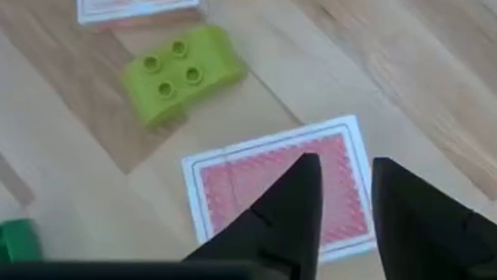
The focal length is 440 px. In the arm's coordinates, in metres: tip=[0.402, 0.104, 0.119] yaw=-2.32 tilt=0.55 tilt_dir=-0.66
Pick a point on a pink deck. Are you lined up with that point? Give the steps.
Pink deck: at (256, 178)
Going straight down, the gripper lands at: (340, 176)
Error right in the picture ≈ -0.042 m
Error up in the picture ≈ -0.001 m
Picture right, in the arm's axes = (cos(yaw), sin(yaw)) = (cos(-2.32), sin(-2.32)) = (-0.681, -0.732)
Picture up, in the arm's axes = (-sin(yaw), cos(yaw)) = (0.732, -0.681)
Move = error right × picture right + error up × picture up = -0.042 × (-0.681, -0.732) + (-0.001) × (0.732, -0.681) = (0.028, 0.031) m
Target = tip + move = (0.402, 0.104) + (0.028, 0.031) = (0.430, 0.135) m
Length of the move = √(0.028² + 0.031²) = 0.042 m
Lined up (within 0.02 m)? 0.042 ≥ 0.02, so no
